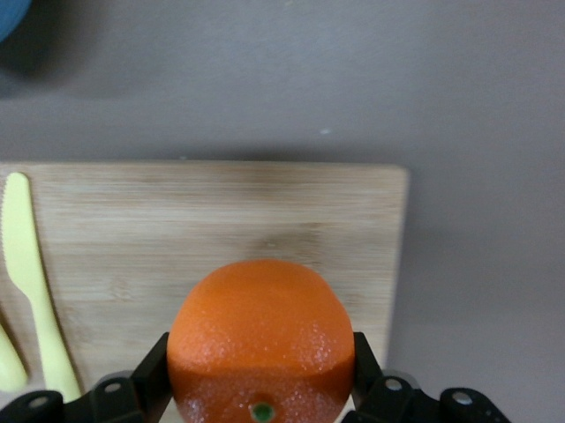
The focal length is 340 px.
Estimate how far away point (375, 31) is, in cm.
19.1
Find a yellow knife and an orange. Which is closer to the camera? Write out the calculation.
Yellow knife: at (20, 244), depth ≈ 20.7 cm
Orange: at (261, 352), depth ≈ 11.6 cm
Depths: 11.6 < 20.7
Answer: orange
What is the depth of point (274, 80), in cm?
19.8
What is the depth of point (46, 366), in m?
0.233
